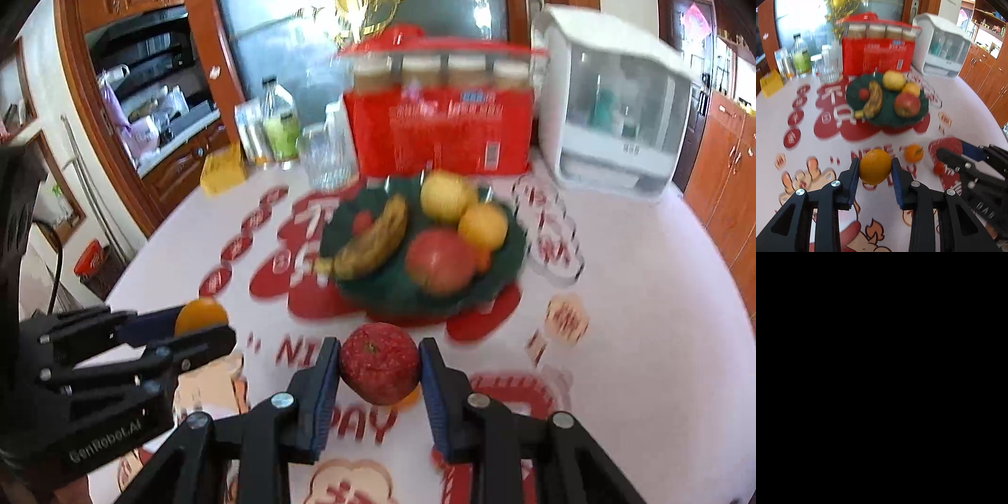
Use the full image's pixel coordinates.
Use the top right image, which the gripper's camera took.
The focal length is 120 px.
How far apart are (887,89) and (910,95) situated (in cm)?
11.5

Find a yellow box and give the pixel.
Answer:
(770, 83)

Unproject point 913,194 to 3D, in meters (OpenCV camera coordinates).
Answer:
(0.021, 0.044, 0.066)

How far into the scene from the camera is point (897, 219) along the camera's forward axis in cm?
16.8

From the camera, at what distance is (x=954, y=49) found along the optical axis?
0.391 m

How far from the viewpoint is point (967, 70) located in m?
1.481

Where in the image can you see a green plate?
(854, 91)

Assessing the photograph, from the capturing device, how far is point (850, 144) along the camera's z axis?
0.815 feet

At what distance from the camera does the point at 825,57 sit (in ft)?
1.296

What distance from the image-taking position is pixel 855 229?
0.146m

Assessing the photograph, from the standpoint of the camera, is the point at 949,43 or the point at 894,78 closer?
the point at 894,78

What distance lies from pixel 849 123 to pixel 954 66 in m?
0.527

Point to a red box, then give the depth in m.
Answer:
[878,54], 0.360 m

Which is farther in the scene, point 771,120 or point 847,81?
point 847,81

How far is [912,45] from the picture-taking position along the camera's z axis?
0.373m

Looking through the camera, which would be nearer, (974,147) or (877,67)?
(974,147)

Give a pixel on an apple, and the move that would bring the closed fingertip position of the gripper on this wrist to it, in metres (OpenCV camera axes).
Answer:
[906,104], offset (0.066, -0.089, 0.138)

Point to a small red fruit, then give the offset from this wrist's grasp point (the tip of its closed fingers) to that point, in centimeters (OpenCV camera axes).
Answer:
(938, 168), offset (12.9, 4.6, 9.1)

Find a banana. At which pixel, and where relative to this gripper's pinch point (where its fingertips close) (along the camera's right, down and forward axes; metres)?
(873,101), offset (-0.011, -0.097, 0.146)

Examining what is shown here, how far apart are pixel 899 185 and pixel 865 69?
1.351 feet

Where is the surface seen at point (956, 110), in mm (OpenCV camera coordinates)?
(279, -58, 378)

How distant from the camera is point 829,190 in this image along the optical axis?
61 mm

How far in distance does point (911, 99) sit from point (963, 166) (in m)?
0.200
